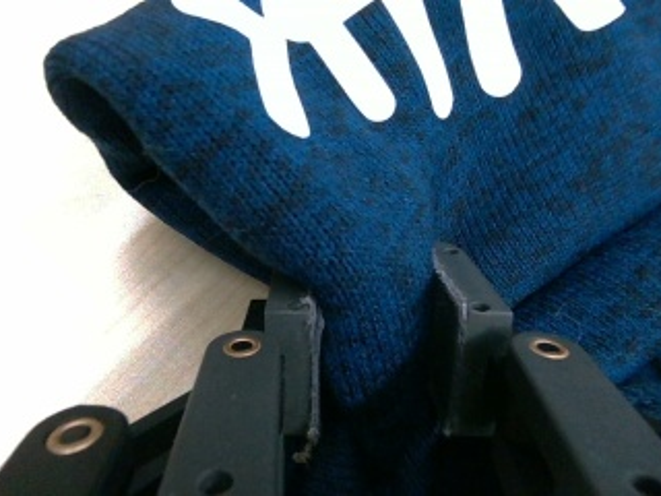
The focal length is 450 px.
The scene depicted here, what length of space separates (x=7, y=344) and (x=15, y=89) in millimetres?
71

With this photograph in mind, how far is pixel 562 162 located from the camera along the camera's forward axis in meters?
0.120

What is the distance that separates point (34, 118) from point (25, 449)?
0.099 m

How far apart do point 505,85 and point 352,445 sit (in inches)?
3.84

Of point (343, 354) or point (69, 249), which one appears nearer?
point (343, 354)

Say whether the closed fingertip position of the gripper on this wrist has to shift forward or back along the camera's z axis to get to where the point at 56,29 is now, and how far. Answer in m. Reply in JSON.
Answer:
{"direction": "forward", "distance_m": 0.020}

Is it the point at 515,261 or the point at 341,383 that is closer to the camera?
the point at 341,383

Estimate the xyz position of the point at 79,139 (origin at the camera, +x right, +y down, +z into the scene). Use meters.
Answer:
(-0.069, -0.030, 0.122)

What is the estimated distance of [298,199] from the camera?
0.257ft

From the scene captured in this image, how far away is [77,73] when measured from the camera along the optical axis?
0.071 meters

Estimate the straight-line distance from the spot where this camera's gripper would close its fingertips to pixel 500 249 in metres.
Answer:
0.035

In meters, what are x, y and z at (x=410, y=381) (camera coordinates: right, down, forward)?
(0.015, 0.026, 0.087)

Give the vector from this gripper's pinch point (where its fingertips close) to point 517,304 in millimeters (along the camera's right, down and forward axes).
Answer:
(39, 7, 1)

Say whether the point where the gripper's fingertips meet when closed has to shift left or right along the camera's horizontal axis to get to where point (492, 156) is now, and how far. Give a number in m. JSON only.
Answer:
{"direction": "right", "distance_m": 0.034}

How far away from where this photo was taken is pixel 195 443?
0.052 m

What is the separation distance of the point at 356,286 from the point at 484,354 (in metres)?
0.025

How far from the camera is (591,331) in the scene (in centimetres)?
10.3

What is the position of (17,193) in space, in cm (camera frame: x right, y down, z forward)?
(-7.9, -1.4, 11.2)

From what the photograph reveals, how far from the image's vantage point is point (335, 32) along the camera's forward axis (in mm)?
98

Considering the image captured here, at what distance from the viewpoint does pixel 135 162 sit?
0.087 metres

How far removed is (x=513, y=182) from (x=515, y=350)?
61mm

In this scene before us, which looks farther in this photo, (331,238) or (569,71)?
(569,71)

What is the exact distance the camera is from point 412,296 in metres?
0.087

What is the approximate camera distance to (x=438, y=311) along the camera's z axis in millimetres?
86

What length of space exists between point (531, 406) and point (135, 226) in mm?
100
